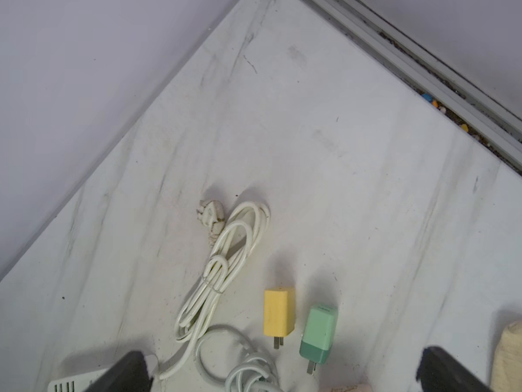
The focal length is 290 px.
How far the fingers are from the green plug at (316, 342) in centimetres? 20.8 centimeters.
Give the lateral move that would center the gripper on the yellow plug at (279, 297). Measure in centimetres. Left 0.4 centimeters.
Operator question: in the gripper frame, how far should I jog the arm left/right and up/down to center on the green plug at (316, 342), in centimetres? Right 3.3 centimeters / down 15.5 centimeters.
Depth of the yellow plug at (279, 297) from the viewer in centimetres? 30.2 centimeters.
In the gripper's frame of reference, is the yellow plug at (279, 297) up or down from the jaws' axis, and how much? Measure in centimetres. Down 13.0 centimeters.
